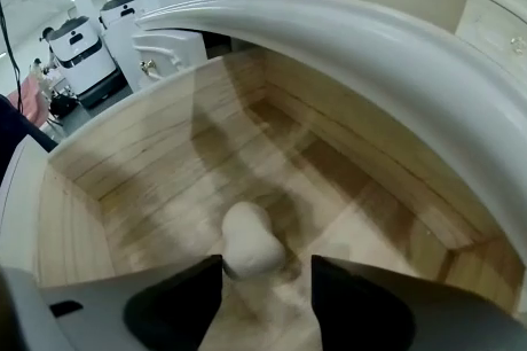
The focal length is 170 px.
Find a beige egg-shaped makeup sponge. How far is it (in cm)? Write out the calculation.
Location: (251, 240)
Edges: (240, 202), (259, 275)
Apparent size = √((259 - 240)² + (275 - 202)²) = 75 px
Real size ≈ 4.8 cm
Depth = focal length × real size / apparent size = 170 × 4.8 / 75 = 10.9 cm
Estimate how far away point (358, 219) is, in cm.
13.9
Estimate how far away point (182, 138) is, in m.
0.18
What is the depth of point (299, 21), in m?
0.06
